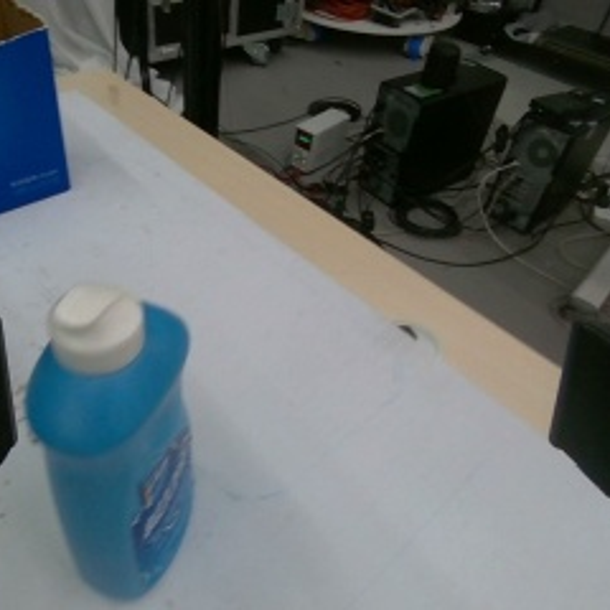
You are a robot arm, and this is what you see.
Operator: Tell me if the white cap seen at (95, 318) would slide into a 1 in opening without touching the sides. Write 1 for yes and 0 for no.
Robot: 0
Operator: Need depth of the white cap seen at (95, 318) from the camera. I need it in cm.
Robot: 21.0 cm
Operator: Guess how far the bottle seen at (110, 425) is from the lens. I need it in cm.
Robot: 21.3 cm
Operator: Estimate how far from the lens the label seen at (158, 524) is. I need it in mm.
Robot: 271 mm
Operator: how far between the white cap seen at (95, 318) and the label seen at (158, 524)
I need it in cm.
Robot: 12.1 cm
